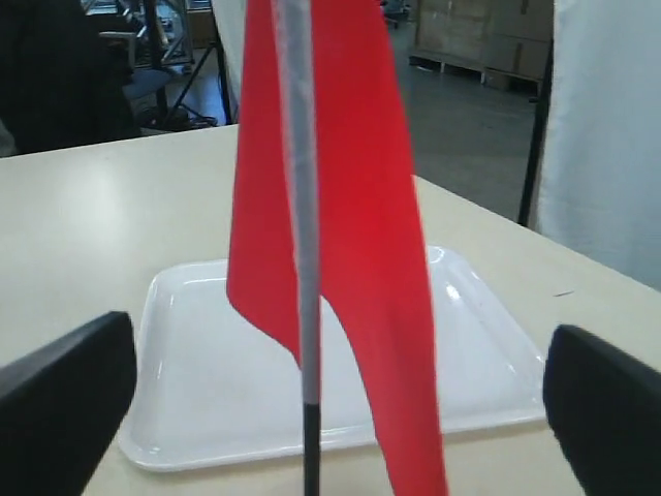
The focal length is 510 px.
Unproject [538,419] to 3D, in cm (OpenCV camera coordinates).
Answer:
(3.0, 2.8, 7.5)

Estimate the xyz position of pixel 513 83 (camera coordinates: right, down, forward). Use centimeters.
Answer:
(163.1, -128.4, 453.3)

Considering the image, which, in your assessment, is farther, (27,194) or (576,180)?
(576,180)

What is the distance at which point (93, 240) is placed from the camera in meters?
0.507

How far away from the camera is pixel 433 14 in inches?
193.45

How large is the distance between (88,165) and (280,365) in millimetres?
483

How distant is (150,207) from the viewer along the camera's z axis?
575 mm

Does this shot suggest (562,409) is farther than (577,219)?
No

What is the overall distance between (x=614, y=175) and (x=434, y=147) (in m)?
2.303

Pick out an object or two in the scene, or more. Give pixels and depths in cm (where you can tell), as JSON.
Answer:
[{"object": "flag", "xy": [372, 207]}, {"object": "tray", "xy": [208, 373], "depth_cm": 9.2}]

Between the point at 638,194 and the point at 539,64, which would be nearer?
the point at 638,194

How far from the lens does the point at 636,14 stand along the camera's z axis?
0.968 m

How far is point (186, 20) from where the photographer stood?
3.882 m

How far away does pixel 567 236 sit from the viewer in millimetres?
1237

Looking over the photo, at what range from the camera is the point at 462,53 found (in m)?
4.783

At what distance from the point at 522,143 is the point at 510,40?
1.458 m

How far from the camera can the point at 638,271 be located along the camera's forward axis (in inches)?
40.36

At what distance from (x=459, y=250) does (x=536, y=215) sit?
988mm
